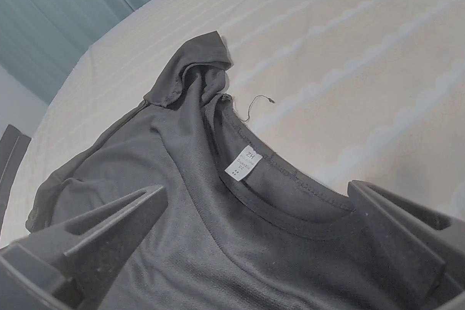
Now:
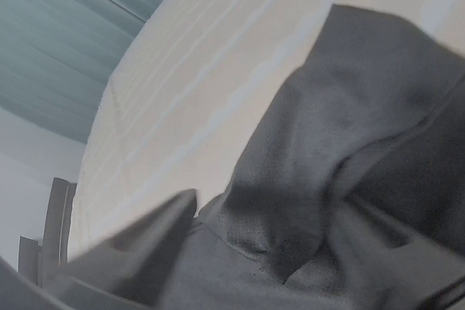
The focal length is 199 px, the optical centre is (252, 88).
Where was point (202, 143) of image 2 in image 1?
[142, 84]
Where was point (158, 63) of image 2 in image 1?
[134, 46]
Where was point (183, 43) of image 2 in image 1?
[151, 39]
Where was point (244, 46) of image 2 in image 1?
[173, 48]
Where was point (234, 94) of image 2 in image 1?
[160, 67]
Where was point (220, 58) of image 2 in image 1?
[163, 51]
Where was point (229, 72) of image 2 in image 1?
[163, 58]
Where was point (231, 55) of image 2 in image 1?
[167, 51]
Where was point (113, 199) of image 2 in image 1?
[81, 120]
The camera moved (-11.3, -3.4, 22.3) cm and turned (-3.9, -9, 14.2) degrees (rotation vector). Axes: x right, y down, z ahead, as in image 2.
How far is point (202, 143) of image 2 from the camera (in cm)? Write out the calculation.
Same point in image 1: (142, 84)
Lens distortion: too large to triangulate
Depth by eye ≈ 17.0 cm
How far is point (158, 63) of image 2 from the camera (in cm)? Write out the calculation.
Same point in image 1: (134, 46)
Lens distortion: too large to triangulate
Depth by eye ≈ 38.3 cm
